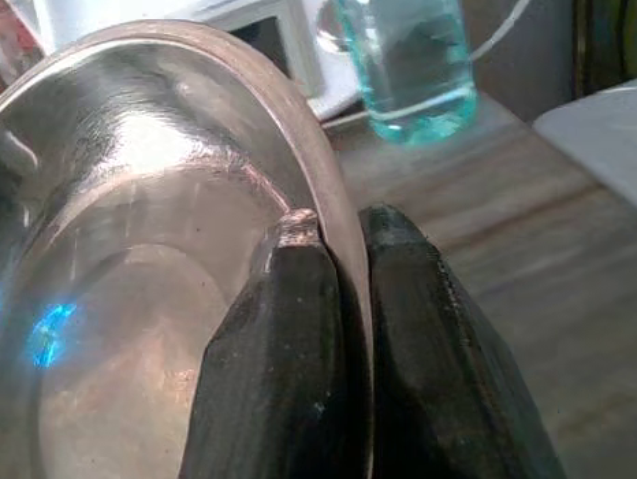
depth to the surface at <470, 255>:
22.7 cm.
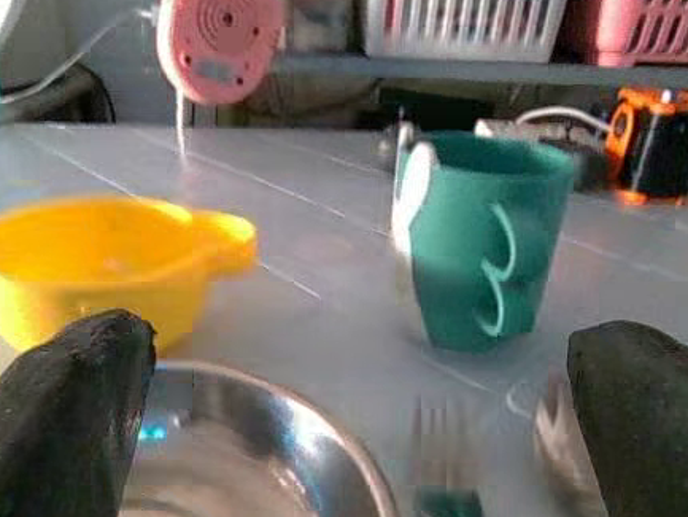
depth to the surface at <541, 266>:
27.6 cm.
